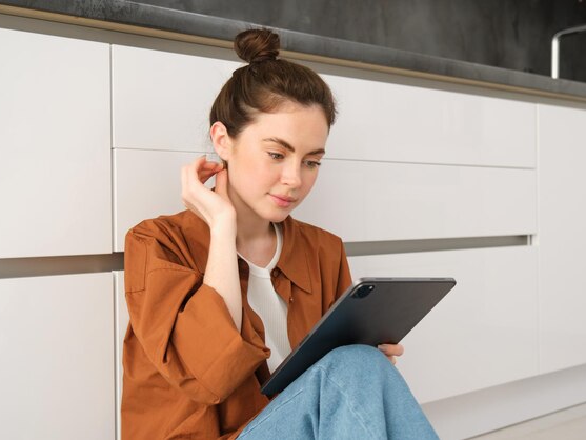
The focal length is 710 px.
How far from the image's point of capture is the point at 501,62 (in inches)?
111

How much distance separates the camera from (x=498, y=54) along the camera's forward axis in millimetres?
2818

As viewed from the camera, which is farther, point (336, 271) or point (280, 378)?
point (336, 271)

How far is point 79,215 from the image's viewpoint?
1.27m

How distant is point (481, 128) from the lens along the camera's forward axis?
191 cm

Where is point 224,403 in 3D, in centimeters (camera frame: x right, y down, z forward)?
(-11, 29, 114)

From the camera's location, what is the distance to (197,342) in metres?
1.01

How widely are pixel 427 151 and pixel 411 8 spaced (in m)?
0.96

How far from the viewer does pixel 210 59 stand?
143 centimetres

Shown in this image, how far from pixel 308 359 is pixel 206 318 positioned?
164 millimetres

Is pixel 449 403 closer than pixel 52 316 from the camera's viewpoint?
No

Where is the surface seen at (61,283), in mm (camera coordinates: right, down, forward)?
(-405, 112, 1248)

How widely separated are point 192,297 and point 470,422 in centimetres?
121

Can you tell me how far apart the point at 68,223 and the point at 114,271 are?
13 centimetres

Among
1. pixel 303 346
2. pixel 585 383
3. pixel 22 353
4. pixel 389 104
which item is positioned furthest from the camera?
pixel 585 383

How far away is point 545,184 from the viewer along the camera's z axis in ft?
6.80

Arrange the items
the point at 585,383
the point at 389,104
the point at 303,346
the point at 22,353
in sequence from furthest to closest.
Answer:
the point at 585,383 → the point at 389,104 → the point at 22,353 → the point at 303,346

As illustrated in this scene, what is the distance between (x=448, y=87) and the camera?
1.87 meters

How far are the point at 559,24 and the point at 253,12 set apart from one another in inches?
60.5

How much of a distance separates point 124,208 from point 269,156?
0.32m

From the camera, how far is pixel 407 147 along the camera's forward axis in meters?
1.77

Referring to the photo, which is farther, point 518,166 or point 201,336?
point 518,166

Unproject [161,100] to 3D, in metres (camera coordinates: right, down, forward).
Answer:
(-0.25, -0.23, 1.36)
